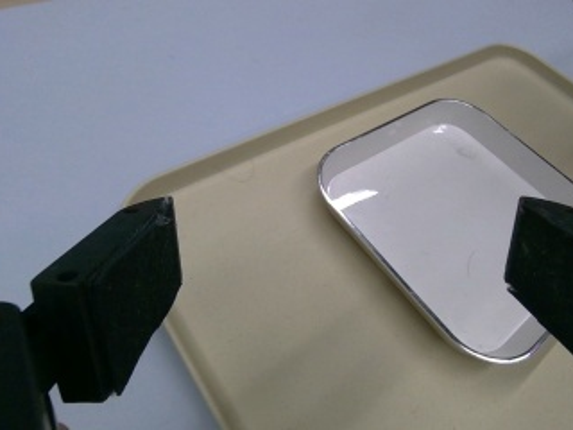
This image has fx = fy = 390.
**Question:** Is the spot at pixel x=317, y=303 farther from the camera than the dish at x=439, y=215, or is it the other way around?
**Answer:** The dish at x=439, y=215.

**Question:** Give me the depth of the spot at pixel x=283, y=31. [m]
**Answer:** About 0.342 m.

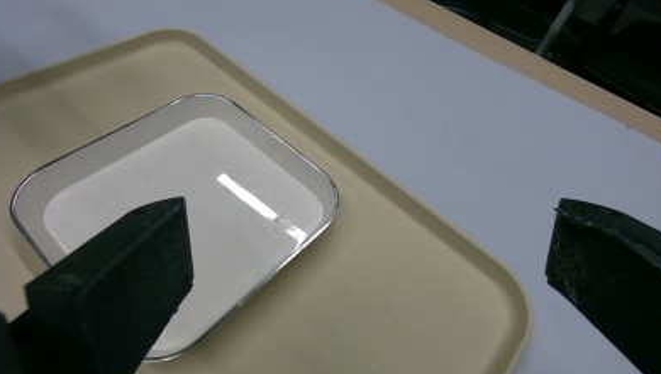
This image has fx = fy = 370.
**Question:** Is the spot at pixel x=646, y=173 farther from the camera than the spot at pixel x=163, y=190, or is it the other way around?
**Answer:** The spot at pixel x=646, y=173.

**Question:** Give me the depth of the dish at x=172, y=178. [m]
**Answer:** About 0.253 m.

